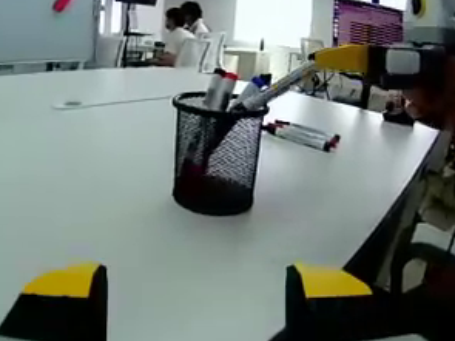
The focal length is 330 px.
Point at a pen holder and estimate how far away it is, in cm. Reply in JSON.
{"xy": [216, 153], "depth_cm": 28.0}
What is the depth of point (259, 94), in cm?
31.2
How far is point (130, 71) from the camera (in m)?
1.236
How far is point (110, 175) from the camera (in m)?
0.363
